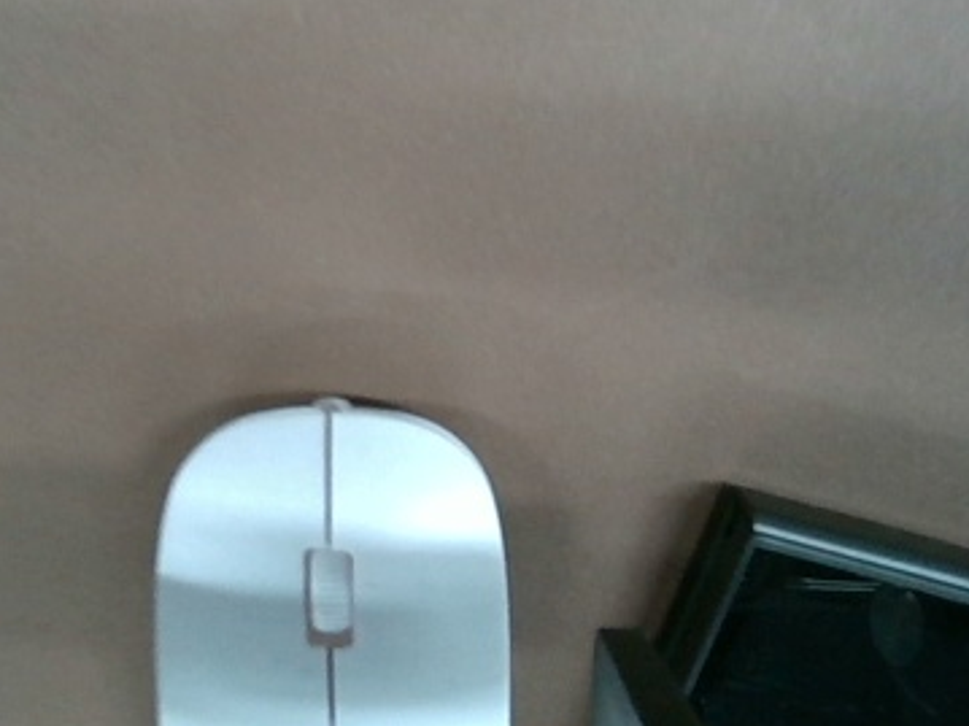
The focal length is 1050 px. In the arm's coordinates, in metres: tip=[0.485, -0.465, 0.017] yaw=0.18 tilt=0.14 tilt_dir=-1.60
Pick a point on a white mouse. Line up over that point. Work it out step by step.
White mouse: pixel (333, 603)
Where the gripper would land: (285, 687)
Offset right in the picture ~ 0.009 m
Offset up in the picture ~ 0.015 m
Picture right, in the arm's axes = (cos(yaw), sin(yaw)) = (cos(0.18), sin(0.18)) = (0.984, 0.179)
Picture up, in the arm's axes = (-sin(yaw), cos(yaw)) = (-0.179, 0.984)
Move = offset right * picture right + offset up * picture up = 0.009 * (0.984, 0.179) + 0.015 * (-0.179, 0.984) = (0.006, 0.016) m
Goal = tip + move = (0.485, -0.465) + (0.006, 0.016) = (0.491, -0.449) m
Distance to move = sqrt(0.006**2 + 0.016**2) = 0.017 m
Lined up to begin with (within 0.02 m)? 0.017 < 0.02, so yes
